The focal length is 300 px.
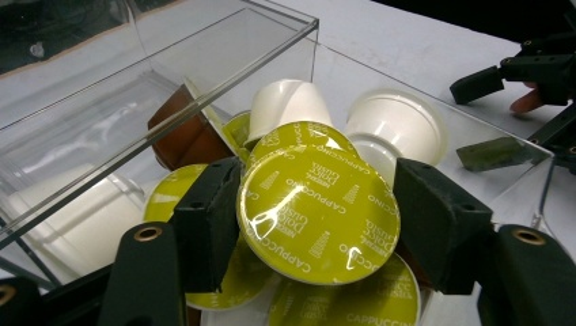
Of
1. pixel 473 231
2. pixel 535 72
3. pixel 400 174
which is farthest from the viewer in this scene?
pixel 535 72

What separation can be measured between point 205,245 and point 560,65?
0.32 m

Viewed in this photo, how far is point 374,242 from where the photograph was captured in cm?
8.5

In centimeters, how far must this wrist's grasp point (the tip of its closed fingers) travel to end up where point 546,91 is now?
29.8

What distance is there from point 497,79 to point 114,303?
363 mm

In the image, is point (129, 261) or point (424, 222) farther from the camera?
point (424, 222)

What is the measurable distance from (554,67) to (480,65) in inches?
5.68

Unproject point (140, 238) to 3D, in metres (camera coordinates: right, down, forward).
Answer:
(-0.033, 0.017, 0.065)

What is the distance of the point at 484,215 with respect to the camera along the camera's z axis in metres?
0.07

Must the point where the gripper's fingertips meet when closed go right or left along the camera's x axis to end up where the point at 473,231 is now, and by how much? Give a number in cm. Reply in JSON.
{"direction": "right", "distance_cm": 3.5}

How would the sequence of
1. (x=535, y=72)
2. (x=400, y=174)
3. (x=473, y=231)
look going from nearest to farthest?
(x=473, y=231)
(x=400, y=174)
(x=535, y=72)

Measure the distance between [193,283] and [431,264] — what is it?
0.206 ft

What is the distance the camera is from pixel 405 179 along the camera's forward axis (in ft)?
0.31

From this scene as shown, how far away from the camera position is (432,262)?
78 mm

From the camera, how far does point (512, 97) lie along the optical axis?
33.7 cm

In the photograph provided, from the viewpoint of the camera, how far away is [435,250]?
7.7 centimetres

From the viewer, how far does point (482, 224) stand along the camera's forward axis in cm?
7.0

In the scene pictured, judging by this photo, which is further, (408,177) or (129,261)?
(408,177)

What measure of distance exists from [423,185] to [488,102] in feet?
1.06

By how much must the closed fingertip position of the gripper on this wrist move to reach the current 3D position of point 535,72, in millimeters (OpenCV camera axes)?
(215, -90, 152)

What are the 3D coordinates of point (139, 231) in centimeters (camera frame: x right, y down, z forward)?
(-3.4, 1.6, 6.7)

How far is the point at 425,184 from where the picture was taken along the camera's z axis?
0.275 ft

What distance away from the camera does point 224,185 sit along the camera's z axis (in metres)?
0.08

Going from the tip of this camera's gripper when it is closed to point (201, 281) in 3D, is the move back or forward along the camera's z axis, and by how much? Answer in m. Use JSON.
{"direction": "back", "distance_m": 0.039}

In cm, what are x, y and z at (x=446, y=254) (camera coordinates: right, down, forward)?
(3.9, 2.3, 7.3)

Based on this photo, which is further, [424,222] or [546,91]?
[546,91]
